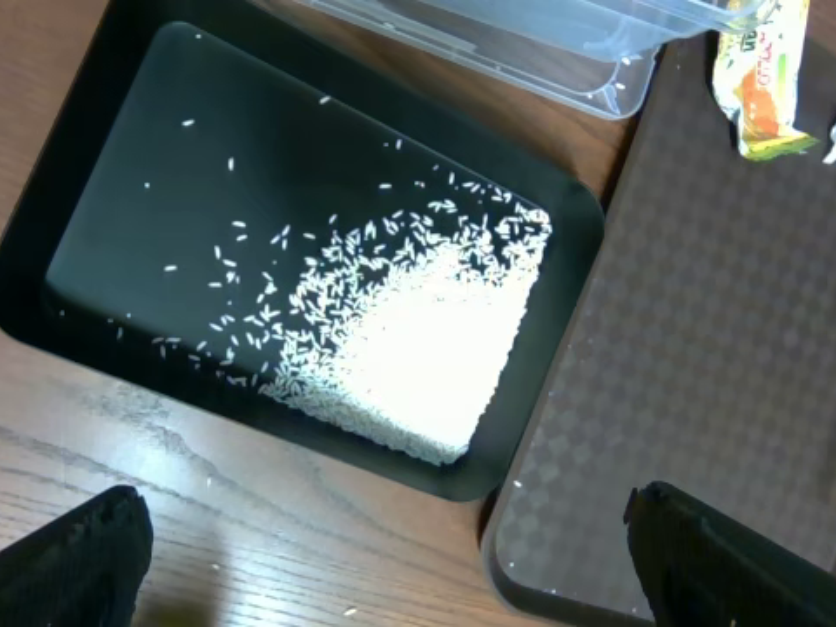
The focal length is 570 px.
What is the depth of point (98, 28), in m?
0.276
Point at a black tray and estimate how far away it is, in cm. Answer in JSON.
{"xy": [239, 75], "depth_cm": 30.4}
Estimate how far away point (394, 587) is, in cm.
34.3
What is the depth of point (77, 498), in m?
0.301
